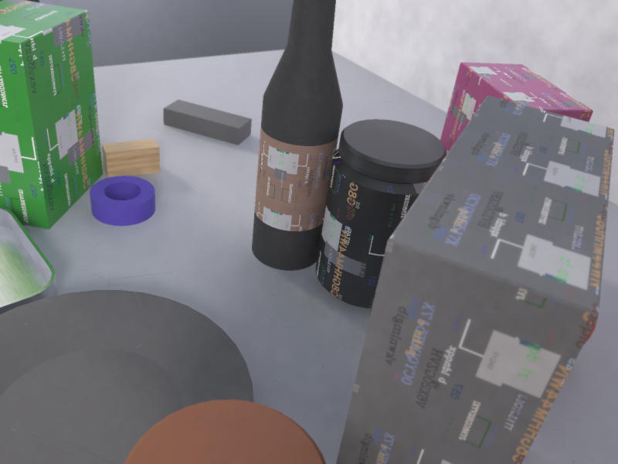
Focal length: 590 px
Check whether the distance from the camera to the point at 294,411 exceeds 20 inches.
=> No.
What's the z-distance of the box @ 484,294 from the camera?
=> Roughly 6.6 inches.
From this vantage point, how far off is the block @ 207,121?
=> Roughly 26.5 inches.
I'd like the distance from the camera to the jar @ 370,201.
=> Roughly 16.0 inches.
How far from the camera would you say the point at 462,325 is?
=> Roughly 7.0 inches.
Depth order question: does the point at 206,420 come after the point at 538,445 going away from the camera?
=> No.
